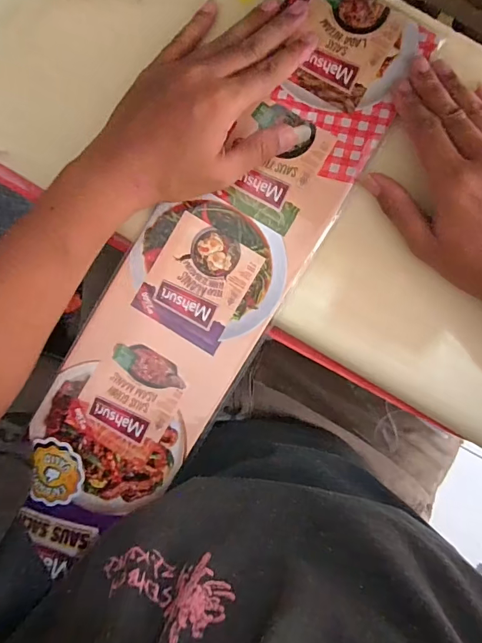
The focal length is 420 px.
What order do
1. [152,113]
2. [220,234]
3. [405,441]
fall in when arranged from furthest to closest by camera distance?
[405,441] → [220,234] → [152,113]

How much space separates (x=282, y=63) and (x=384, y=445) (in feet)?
1.307

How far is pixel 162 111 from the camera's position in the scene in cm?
29.1

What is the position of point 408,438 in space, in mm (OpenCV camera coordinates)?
(192, 132, 482)

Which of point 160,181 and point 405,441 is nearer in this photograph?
point 160,181

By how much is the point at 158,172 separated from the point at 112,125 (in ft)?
0.173

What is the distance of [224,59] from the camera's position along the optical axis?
11.62 inches

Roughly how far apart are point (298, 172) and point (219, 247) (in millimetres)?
85

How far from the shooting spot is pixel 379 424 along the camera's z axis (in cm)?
47.7

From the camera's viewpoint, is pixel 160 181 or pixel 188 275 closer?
pixel 160 181

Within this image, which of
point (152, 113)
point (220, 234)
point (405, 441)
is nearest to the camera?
point (152, 113)

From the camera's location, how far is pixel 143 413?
354 mm

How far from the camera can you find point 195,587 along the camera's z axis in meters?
0.239

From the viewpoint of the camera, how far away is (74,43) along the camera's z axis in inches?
13.02

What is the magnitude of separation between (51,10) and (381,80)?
26.6cm

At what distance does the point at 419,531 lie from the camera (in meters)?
0.309

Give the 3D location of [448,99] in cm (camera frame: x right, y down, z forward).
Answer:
(15.0, -16.1, 28.5)

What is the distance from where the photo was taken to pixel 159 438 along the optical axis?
1.161 feet

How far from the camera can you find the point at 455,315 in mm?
307

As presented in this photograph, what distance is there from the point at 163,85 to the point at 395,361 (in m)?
0.271

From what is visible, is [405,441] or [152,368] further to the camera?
[405,441]

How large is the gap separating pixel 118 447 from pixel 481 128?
0.362 metres

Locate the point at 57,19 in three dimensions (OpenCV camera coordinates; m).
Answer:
(-0.145, -0.241, 0.329)
